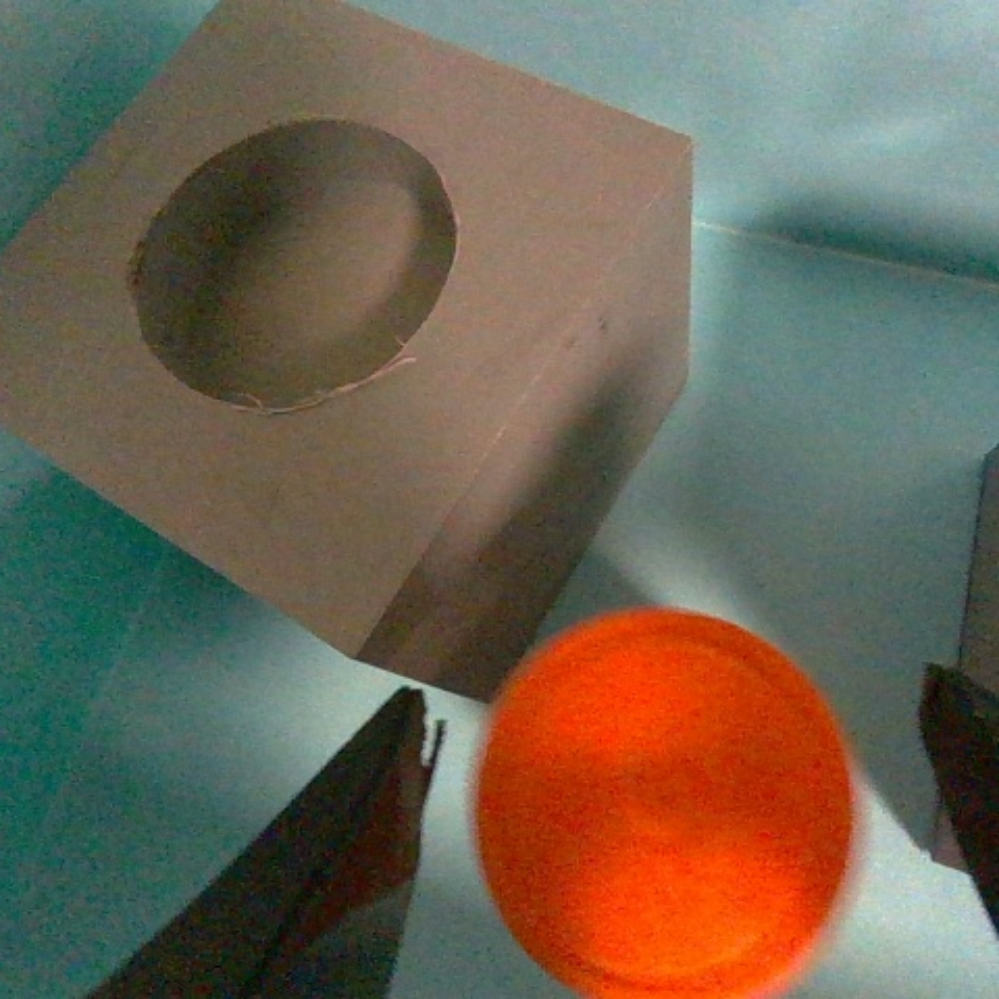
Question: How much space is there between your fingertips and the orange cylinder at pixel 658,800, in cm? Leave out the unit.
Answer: 1.3

